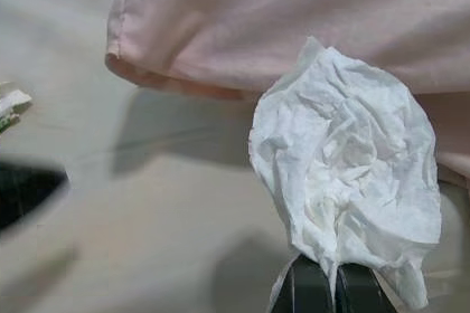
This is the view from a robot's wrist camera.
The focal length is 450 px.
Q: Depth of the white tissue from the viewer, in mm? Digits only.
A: 114
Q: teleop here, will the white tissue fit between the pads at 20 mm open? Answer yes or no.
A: No
